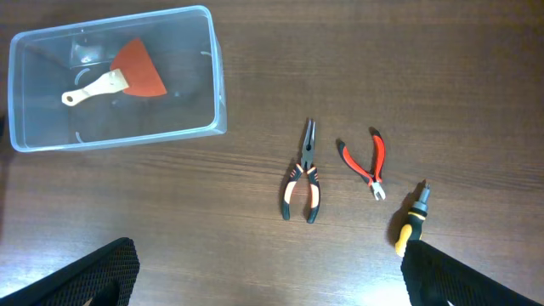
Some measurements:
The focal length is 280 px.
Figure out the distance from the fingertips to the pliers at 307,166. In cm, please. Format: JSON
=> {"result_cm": 36.2}
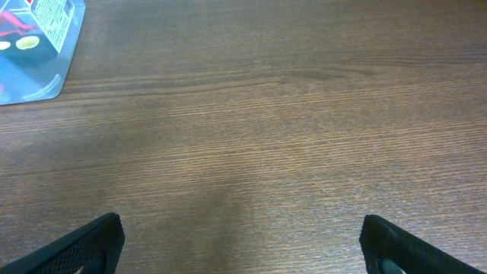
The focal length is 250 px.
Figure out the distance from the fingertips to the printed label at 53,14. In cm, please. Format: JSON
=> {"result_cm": 28.6}
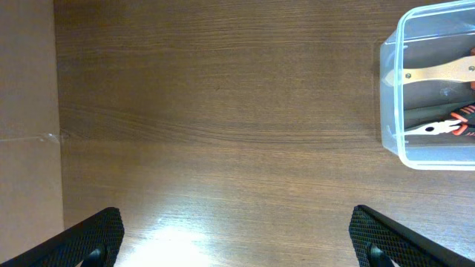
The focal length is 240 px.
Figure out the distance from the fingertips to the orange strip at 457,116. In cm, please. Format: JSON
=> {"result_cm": 39.7}
